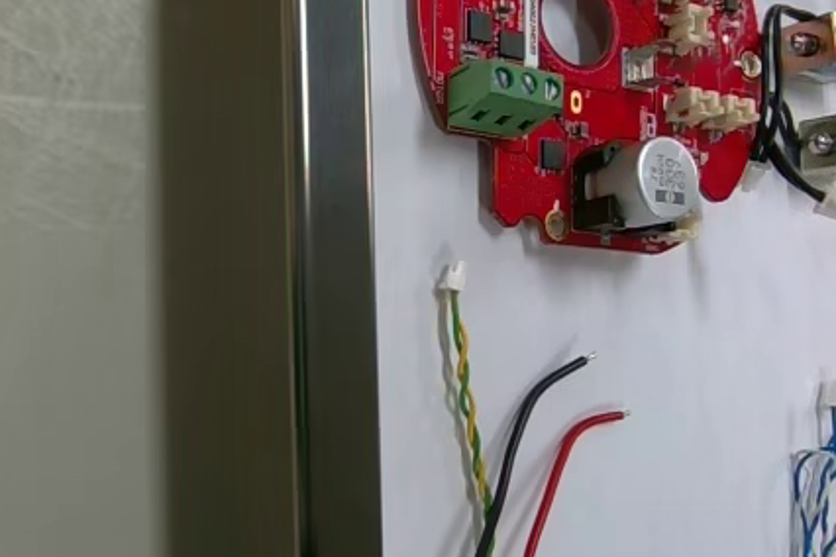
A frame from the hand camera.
Query: The green connector is how far from the camera? Measure in cm.
Result: 13.7 cm
Query: Check whether the green connector measures more than 1 cm from side to side. Yes or no?
Result: yes
Query: how far away is the green connector at (483, 95) from the circuit board at (462, 2)
Measure in cm.
Result: 2.5 cm
